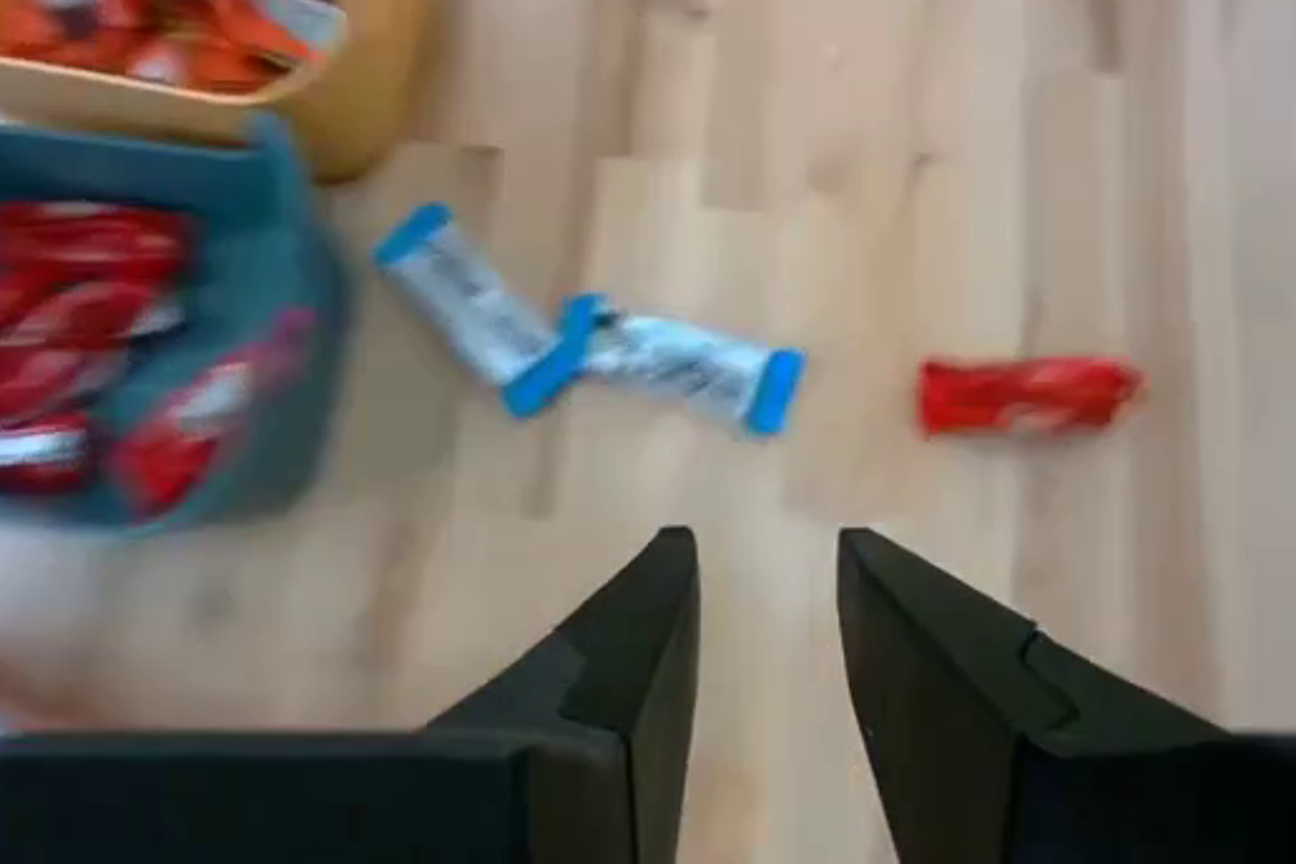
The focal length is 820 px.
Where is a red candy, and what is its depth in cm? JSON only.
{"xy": [1043, 395], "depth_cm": 30.2}
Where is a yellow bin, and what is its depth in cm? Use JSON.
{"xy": [340, 96], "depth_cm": 29.0}
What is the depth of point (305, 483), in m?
0.308
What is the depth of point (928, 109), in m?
0.350
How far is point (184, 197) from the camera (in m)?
0.321
